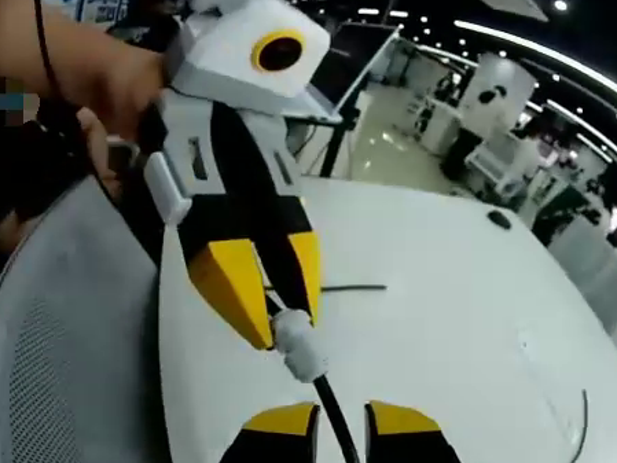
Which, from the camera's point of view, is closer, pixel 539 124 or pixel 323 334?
pixel 323 334

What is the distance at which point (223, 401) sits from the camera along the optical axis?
251 mm

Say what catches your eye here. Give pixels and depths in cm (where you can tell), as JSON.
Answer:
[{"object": "cable", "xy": [345, 451]}, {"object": "gland", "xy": [298, 345], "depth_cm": 11.0}]

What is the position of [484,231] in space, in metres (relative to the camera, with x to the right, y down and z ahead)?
(0.511, -0.011, 0.741)

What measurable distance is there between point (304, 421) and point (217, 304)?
5.6cm

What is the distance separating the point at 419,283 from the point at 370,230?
0.480ft

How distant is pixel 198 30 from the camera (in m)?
0.100

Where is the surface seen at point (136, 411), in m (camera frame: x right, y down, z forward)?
(-0.179, 0.173, 0.214)

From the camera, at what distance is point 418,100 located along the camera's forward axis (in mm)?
4101

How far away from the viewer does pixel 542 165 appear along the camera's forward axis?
2347 millimetres

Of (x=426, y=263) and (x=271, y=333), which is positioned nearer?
(x=271, y=333)

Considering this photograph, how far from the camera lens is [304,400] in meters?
0.275

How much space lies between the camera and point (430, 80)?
455.0cm

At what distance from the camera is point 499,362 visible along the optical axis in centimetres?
37.5

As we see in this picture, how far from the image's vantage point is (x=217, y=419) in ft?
0.770

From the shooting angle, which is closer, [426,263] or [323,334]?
[323,334]

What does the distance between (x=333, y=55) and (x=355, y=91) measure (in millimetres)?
124

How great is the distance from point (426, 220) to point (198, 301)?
550 millimetres
